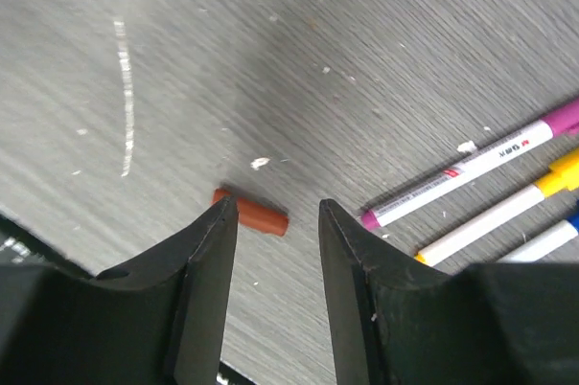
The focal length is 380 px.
What distance lies between the yellow cap at (571, 169) and the tips of the gripper? -> 147 mm
